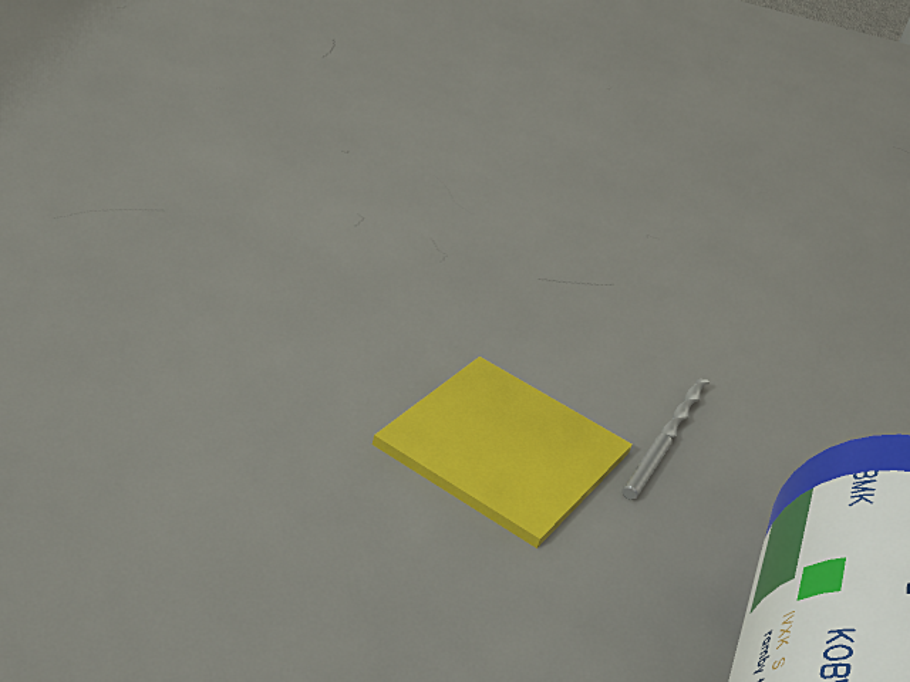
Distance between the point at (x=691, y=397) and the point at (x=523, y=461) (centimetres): 7.1
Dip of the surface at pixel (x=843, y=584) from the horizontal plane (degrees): 40
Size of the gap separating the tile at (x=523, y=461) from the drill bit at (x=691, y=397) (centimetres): 0.5
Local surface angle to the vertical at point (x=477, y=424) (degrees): 90
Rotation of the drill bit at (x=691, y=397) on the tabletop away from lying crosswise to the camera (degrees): 62
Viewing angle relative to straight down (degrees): 55
